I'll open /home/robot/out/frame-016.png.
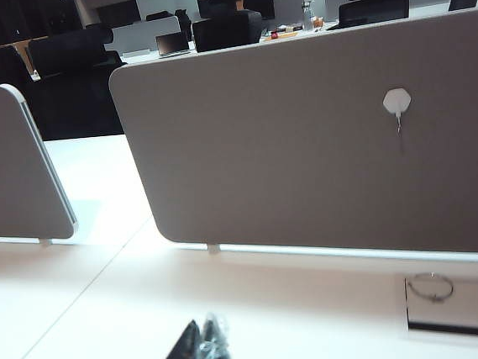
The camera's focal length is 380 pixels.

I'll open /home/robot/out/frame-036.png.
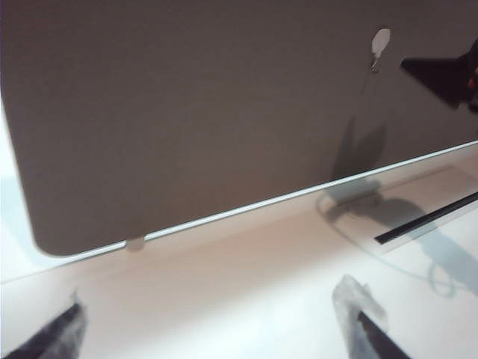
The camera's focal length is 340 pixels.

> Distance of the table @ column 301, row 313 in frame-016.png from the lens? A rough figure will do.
53 cm
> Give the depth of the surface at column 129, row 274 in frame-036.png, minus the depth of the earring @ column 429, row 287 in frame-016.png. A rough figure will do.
-14 cm
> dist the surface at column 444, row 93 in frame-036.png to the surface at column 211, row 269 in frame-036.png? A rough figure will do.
33 cm
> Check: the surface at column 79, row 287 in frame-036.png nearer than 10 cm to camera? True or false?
False
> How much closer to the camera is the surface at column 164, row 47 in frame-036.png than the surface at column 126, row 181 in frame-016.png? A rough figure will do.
80 cm
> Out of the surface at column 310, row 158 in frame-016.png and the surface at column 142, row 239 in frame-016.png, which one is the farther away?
The surface at column 142, row 239 in frame-016.png
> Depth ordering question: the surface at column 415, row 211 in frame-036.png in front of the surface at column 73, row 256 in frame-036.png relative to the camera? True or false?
False
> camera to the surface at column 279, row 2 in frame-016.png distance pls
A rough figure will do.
383 cm
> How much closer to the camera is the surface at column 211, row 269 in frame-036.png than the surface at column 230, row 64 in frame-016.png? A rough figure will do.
10 cm
